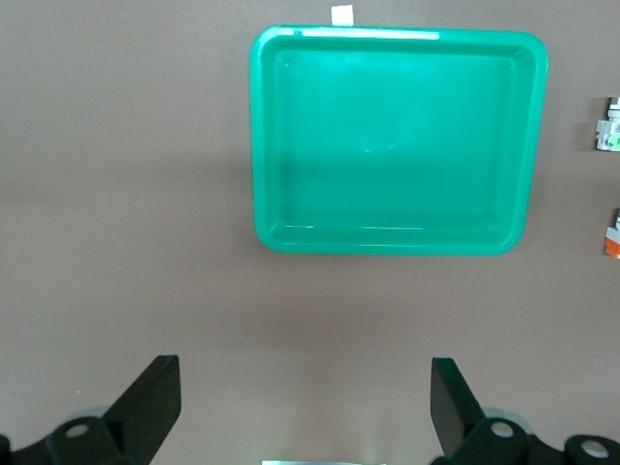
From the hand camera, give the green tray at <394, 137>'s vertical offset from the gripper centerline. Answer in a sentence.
Measured in the wrist cam image, the green tray at <394, 137>'s vertical distance from the end effector's aim line is 11.3 cm up.
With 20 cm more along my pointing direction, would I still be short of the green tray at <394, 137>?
yes
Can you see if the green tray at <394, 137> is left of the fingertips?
no
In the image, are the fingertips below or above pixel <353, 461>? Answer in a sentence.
In the image, the fingertips are above pixel <353, 461>.
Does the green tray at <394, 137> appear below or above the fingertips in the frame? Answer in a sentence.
The green tray at <394, 137> appears above the fingertips in the frame.
